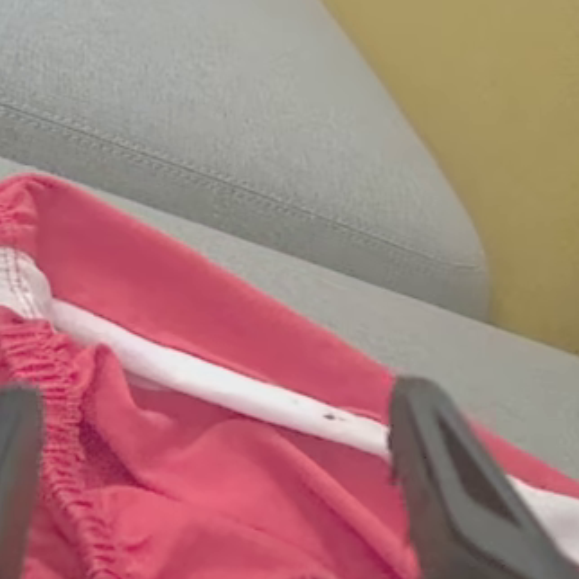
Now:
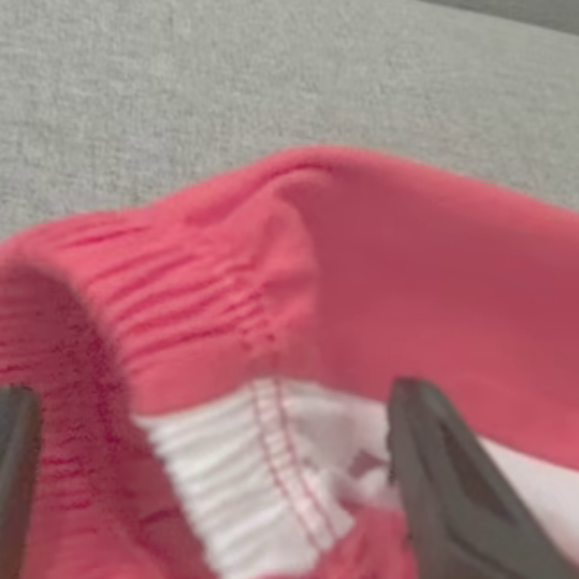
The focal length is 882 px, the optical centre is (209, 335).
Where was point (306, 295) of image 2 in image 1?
[32, 232]
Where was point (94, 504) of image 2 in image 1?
out of view
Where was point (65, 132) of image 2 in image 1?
out of view
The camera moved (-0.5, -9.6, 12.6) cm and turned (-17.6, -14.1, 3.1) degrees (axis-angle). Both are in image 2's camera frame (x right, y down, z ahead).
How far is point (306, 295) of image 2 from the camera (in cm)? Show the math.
In image 1: (32, 232)
Lens distortion: small
Without the rotation = (32, 232) rotated by (17.6, 14.1, -3.1) degrees = (234, -54)
Disparity in y = -54 - 295 = -349 px
Pixels from centre = -54 - 335 = -389 px
Depth = (focal length * move down - pixels from centre * move ahead) / disparity = (882 * (-9.6) - (-389) * 12.6) / (-349) = (-8467.2 - (-4901.4)) / (-349) = -3565.8 / (-349) = 10.2 cm
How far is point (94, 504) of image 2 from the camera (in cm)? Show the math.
In image 1: out of view, so can't triangulate
Estimated depth ≈ 10.4 cm
